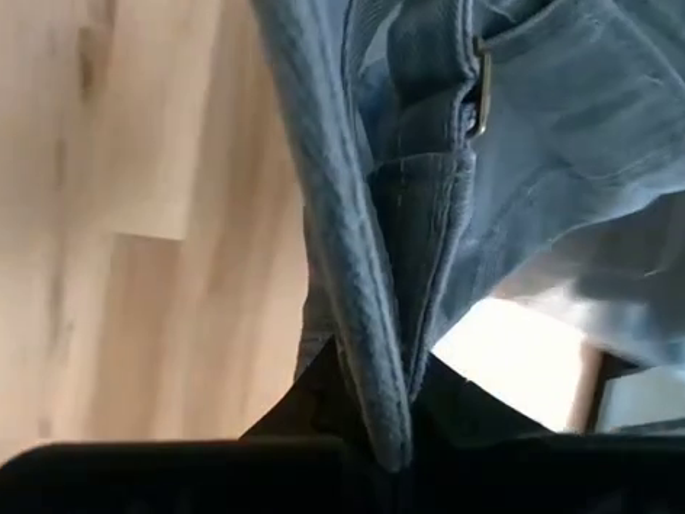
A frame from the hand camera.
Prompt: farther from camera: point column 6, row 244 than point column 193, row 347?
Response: no

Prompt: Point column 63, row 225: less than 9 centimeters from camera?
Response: no

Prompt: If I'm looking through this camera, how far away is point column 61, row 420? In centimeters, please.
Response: 21.5

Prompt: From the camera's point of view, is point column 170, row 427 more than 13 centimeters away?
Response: yes

